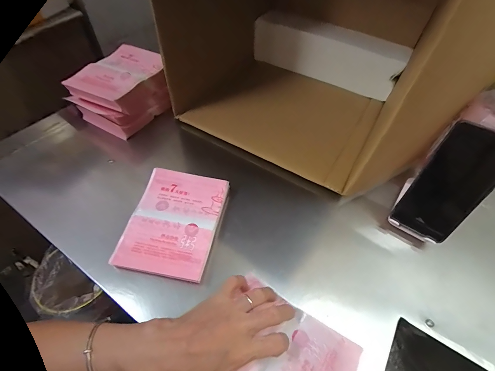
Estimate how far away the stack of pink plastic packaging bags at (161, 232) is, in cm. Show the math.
Edges: (188, 173), (153, 274)
Physical span ≈ 15.7 cm
Apparent span = √((188 - 153)² + (274 - 173)²) = 107 px
Focal length ≈ 260 px
Depth = focal length × physical span / apparent span = 260 × 15.7 / 107 = 38.1 cm
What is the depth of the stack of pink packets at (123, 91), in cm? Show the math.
Edges: (82, 118), (163, 64)
Physical span ≈ 19.4 cm
Apparent span = √((163 - 82)² + (118 - 64)²) = 97 px
Depth = focal length × physical span / apparent span = 260 × 19.4 / 97 = 52.0 cm
